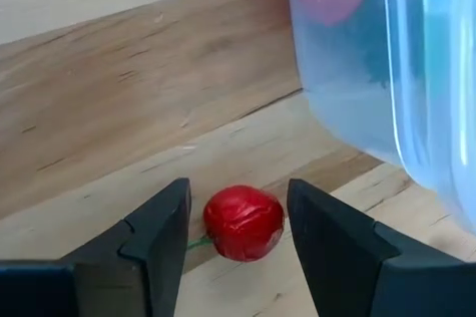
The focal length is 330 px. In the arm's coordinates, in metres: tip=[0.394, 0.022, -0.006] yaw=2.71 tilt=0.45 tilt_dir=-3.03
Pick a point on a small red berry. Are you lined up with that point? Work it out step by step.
Small red berry: at (243, 221)
Where the gripper would land: (245, 196)
Gap right in the picture ≈ -0.004 m
Gap up in the picture ≈ -0.006 m
Picture right, in the arm's axes = (cos(yaw), sin(yaw)) = (cos(2.71), sin(2.71)) = (-0.908, 0.418)
Picture up, in the arm's axes = (-sin(yaw), cos(yaw)) = (-0.418, -0.908)
Move = gap right × picture right + gap up × picture up = -0.004 × (-0.908, 0.418) + (-0.006) × (-0.418, -0.908) = (0.006, 0.004) m
Goal = tip + move = (0.394, 0.022) + (0.006, 0.004) = (0.400, 0.026) m
Length of the move = √(0.006² + 0.004²) = 0.007 m
Lined up (within 0.02 m)? 0.007 < 0.02, so yes
